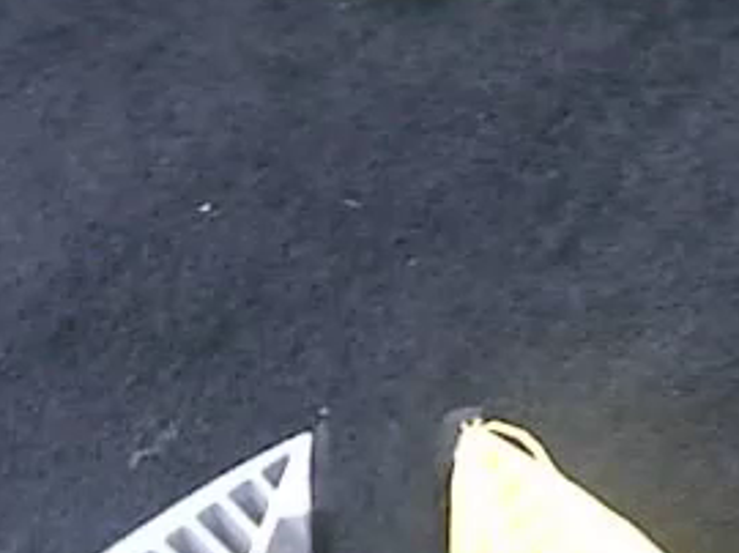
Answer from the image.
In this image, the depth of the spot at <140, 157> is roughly 0.17 m.
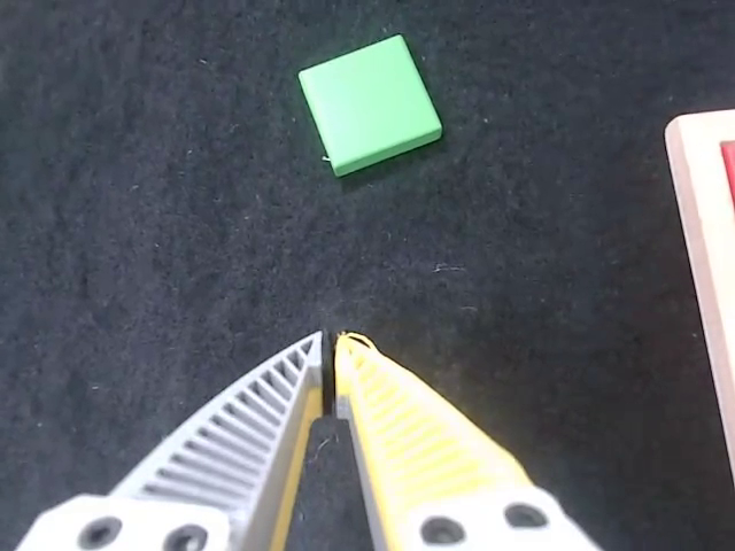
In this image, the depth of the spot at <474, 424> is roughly 0.15 m.
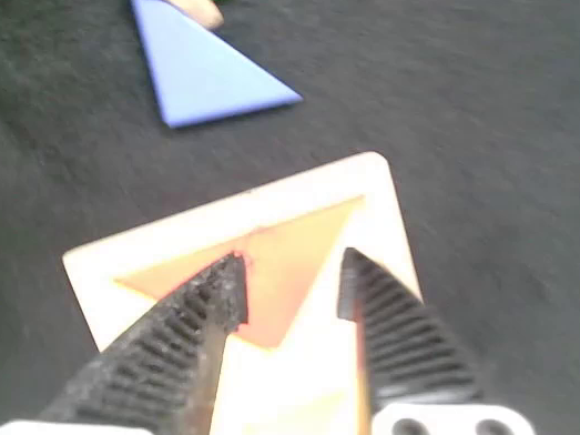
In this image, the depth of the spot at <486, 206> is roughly 0.21 m.
